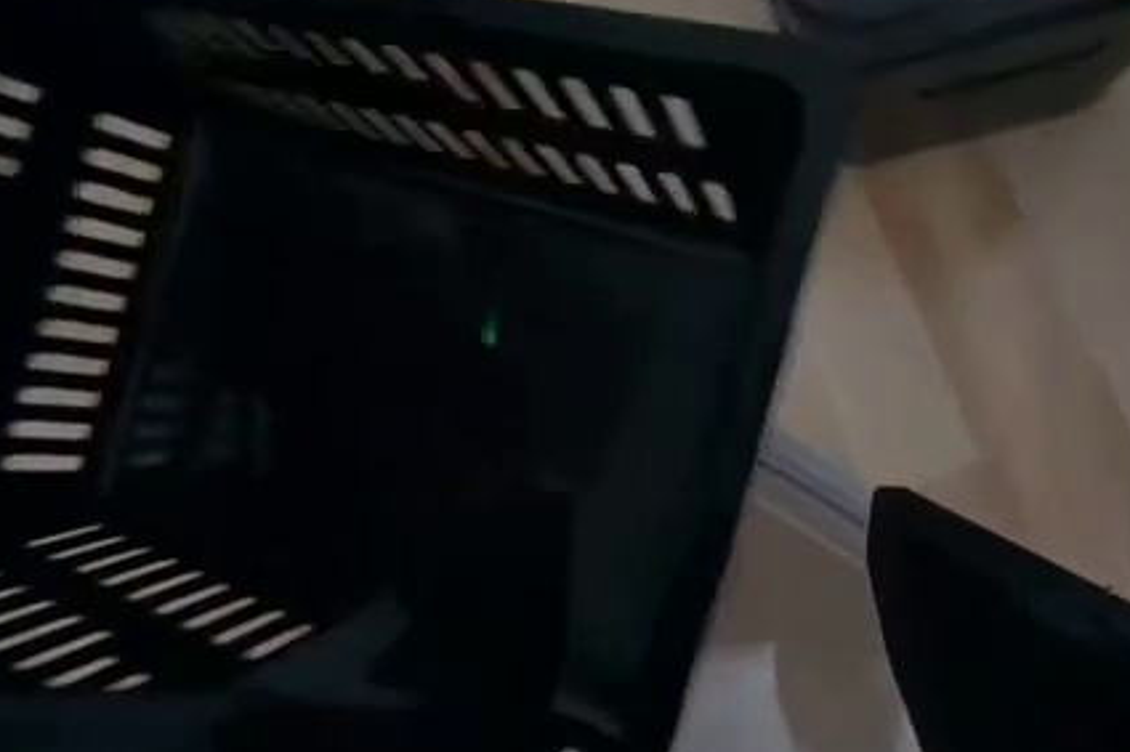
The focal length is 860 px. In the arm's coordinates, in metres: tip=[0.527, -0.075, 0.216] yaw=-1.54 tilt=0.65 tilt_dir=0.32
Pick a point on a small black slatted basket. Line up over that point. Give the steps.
Small black slatted basket: pixel (253, 171)
Going straight down, the gripper lands at: (737, 533)
Offset right in the image: about -0.104 m
Offset up in the image: about 0.081 m
Image right, in the arm's axes = (cos(yaw), sin(yaw)) = (cos(-1.54), sin(-1.54)) = (0.031, -1.000)
Image up, in the arm's axes = (-sin(yaw), cos(yaw)) = (1.000, 0.031)
Move = offset right * image right + offset up * image up = -0.104 * (0.031, -1.000) + 0.081 * (1.000, 0.031) = (0.078, 0.107) m
Goal = tip + move = (0.527, -0.075) + (0.078, 0.107) = (0.605, 0.032) m
Length of the move = sqrt(0.078^2 + 0.107^2) = 0.132 m
Lined up already (within 0.02 m)? 0.132 >= 0.02, so no
